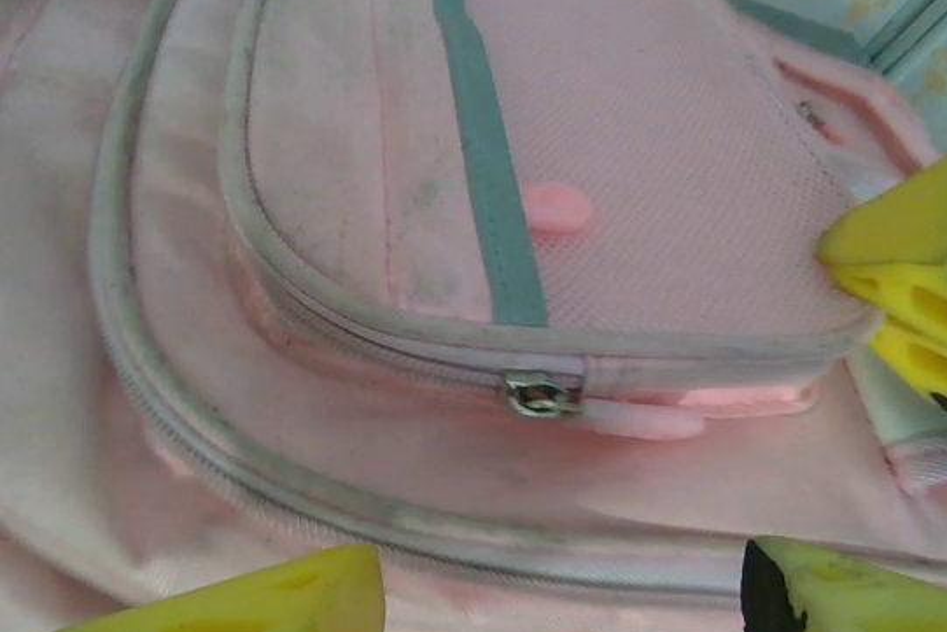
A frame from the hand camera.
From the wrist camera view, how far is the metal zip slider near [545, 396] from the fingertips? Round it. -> 0.04m.
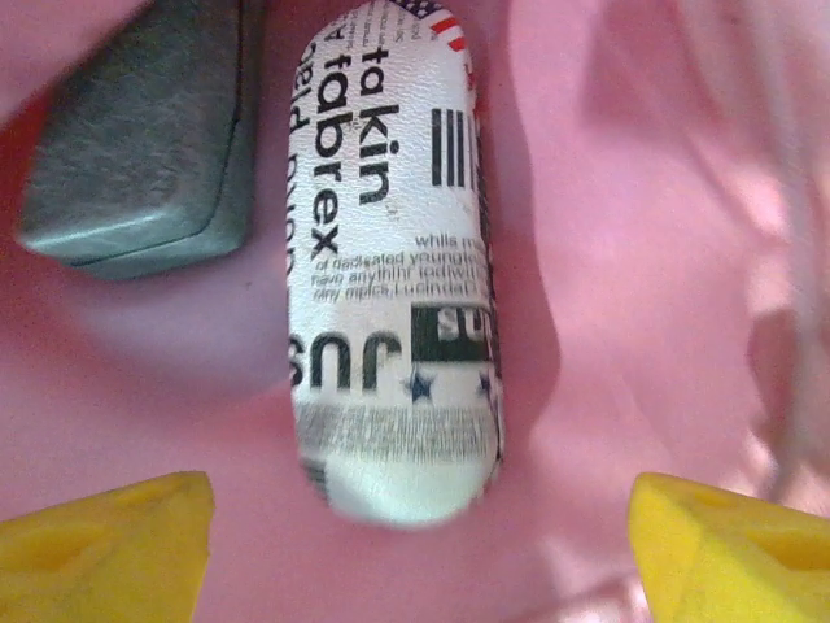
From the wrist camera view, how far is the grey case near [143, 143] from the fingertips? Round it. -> 0.14m.
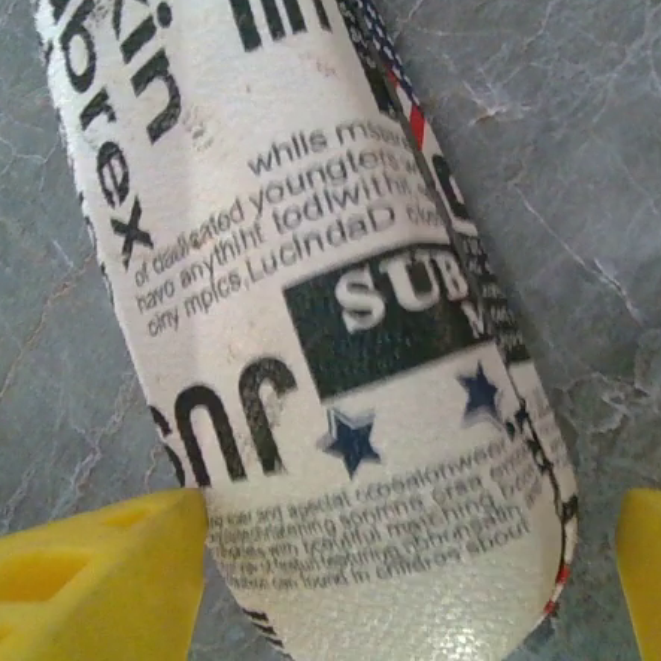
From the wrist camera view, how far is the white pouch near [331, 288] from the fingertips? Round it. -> 0.04m.
